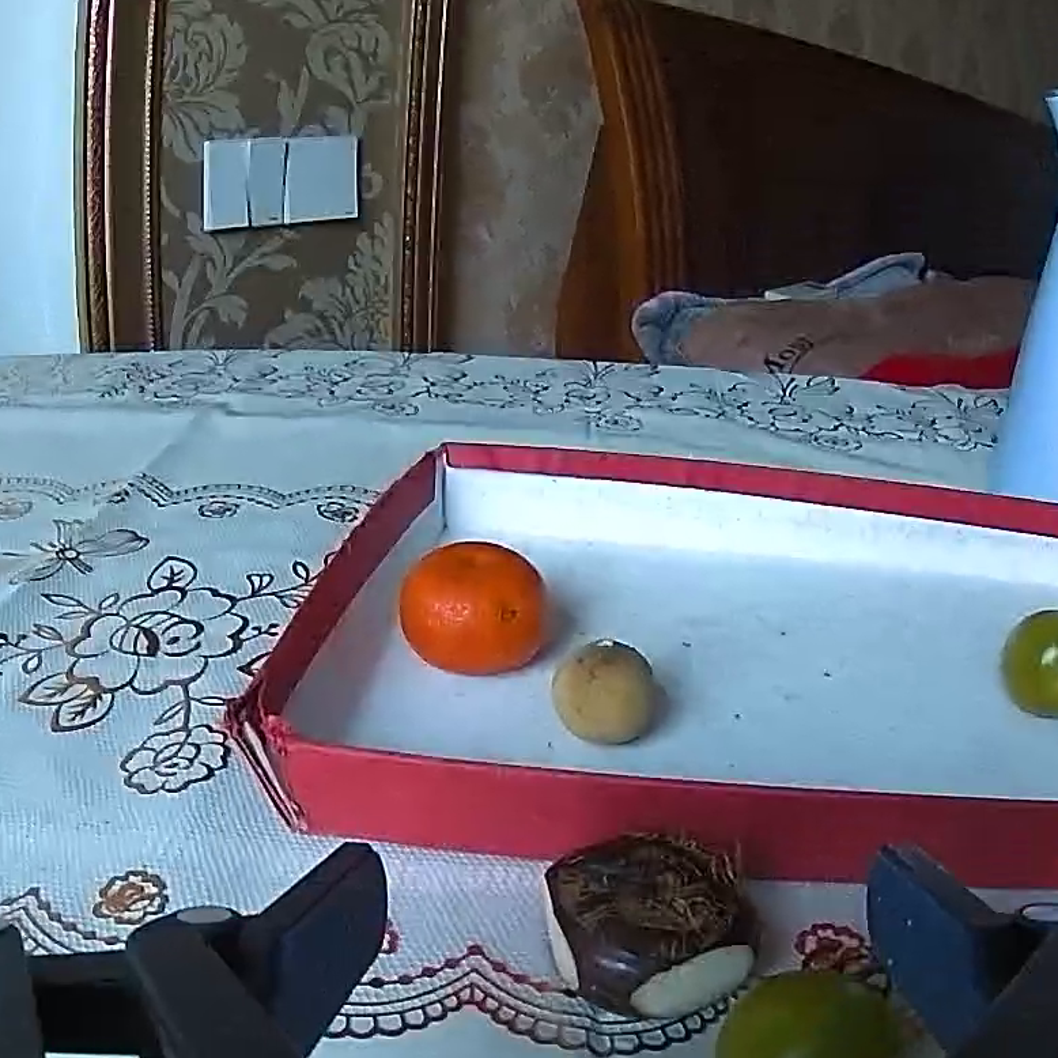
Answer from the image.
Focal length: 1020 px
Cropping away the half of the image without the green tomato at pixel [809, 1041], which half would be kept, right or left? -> Right.
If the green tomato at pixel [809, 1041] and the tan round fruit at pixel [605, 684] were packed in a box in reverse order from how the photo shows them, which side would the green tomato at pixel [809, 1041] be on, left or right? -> Left.
